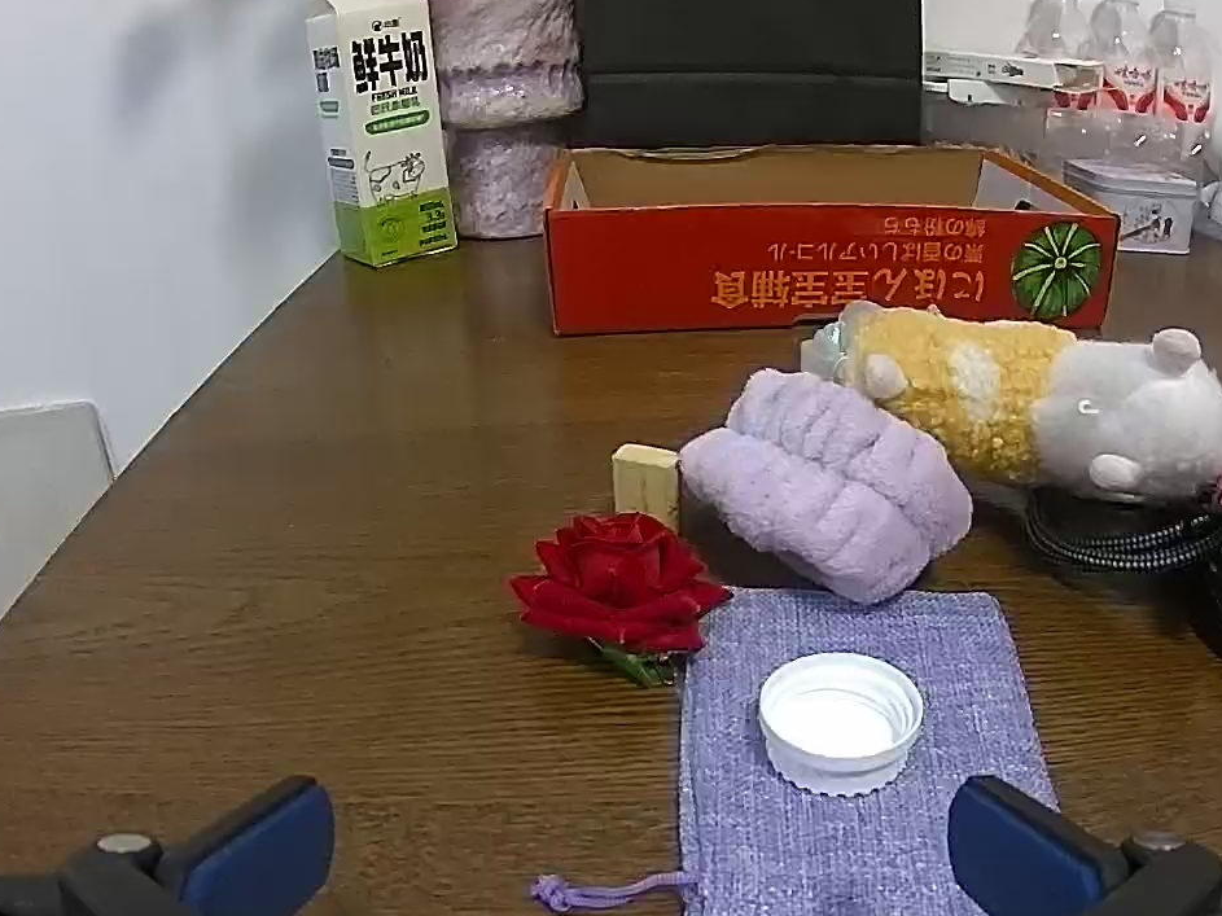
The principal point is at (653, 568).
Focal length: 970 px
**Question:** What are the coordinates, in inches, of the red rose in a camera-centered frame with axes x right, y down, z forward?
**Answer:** (-0.2, 0.3, 10.6)

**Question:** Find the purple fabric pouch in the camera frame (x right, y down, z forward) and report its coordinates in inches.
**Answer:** (1.7, 3.0, 8.0)

